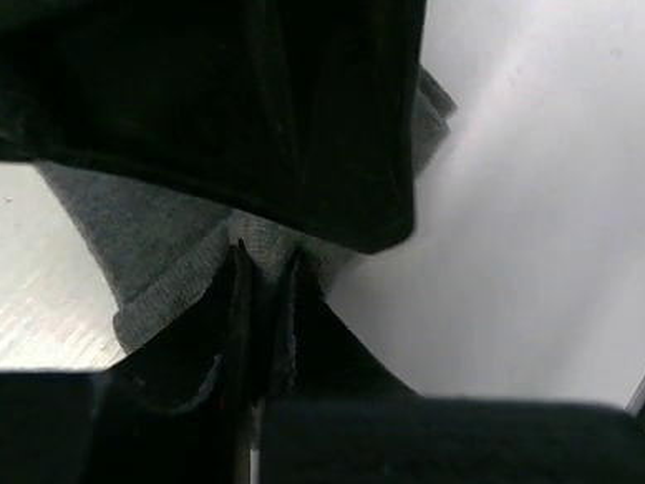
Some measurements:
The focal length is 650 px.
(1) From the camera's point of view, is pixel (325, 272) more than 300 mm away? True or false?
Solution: false
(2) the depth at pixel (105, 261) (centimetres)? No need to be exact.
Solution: Estimated at 15 cm.
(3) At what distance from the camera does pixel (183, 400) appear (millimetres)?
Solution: That's 68 mm.
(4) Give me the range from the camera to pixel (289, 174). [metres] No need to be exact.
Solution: 0.11 m from the camera.
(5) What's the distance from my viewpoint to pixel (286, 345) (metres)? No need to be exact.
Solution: Looks like 0.09 m.
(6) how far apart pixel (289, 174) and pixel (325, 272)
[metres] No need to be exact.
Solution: 0.05 m or so.
